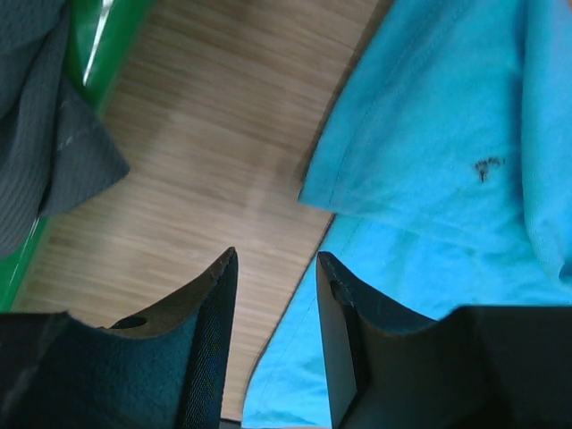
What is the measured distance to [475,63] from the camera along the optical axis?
0.122 m

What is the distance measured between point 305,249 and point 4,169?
0.130 metres

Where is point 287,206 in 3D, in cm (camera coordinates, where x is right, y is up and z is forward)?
(0.0, 0.4, 16.3)

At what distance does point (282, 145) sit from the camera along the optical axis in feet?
0.480

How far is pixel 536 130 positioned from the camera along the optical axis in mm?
125

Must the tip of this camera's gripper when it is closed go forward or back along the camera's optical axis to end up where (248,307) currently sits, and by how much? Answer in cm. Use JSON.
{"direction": "forward", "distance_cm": 5.4}

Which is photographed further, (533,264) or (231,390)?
(231,390)

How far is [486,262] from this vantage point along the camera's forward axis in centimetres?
17.8

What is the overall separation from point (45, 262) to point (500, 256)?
0.237 m

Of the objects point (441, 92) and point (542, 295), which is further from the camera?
point (542, 295)

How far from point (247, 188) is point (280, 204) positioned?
17 millimetres

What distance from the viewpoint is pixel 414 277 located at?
0.184 meters

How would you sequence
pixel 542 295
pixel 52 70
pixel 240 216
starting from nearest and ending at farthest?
pixel 52 70 → pixel 240 216 → pixel 542 295

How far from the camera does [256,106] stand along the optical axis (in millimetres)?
137

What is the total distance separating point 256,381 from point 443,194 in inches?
7.01

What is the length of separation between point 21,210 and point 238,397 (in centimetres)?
22.9

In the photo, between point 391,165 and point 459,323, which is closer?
point 459,323

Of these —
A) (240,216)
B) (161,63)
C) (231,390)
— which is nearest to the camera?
(161,63)

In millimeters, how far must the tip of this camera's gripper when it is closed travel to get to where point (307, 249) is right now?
32

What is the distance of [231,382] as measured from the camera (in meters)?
0.249

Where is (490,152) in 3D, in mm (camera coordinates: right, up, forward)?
(83, 26, 142)

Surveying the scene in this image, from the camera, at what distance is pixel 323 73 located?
5.11 inches

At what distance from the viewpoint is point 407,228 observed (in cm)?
16.6

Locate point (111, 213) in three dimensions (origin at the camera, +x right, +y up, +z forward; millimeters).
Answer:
(-84, 2, 167)

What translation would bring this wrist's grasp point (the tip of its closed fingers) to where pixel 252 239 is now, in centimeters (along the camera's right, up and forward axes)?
(-1.4, 0.7, 2.5)

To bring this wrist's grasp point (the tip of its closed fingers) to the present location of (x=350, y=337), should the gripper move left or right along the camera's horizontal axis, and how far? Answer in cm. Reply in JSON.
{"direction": "right", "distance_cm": 1.8}

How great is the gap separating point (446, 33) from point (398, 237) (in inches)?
3.52
